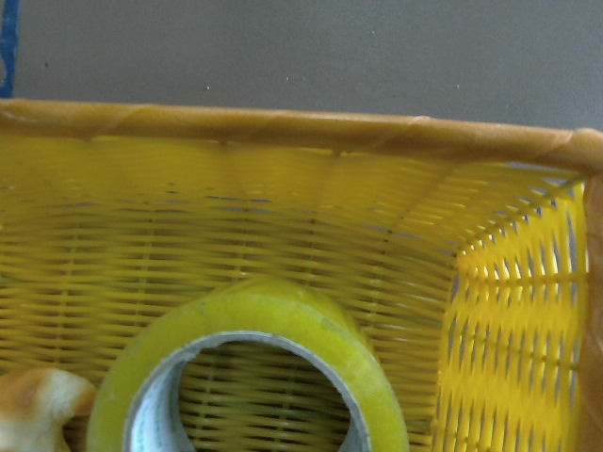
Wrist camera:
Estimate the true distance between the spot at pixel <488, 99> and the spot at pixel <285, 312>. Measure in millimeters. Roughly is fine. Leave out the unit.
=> 141
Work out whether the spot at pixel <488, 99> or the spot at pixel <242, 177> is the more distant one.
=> spot at pixel <488, 99>
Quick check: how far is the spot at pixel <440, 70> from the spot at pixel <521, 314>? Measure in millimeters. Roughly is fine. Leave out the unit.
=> 116
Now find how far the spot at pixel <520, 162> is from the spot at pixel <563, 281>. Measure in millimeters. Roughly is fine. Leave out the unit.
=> 44
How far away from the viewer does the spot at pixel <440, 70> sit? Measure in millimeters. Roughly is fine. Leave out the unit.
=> 205
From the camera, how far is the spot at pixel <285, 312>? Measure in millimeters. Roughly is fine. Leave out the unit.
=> 143
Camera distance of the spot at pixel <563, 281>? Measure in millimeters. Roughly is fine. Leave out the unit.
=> 147
